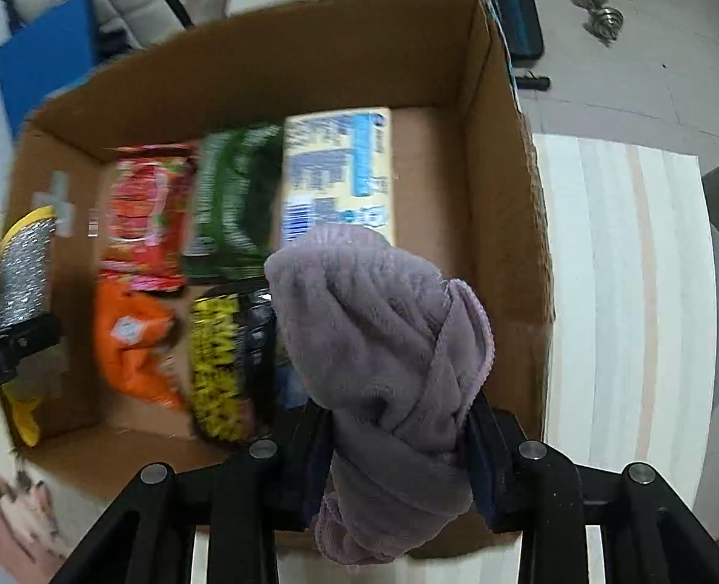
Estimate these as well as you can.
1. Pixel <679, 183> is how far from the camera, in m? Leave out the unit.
0.197
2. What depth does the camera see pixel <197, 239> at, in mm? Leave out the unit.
193
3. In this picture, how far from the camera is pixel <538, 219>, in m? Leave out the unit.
0.113
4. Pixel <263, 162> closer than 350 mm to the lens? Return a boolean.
True
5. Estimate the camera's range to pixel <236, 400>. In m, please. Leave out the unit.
0.206
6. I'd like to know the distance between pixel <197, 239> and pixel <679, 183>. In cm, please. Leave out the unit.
33.1
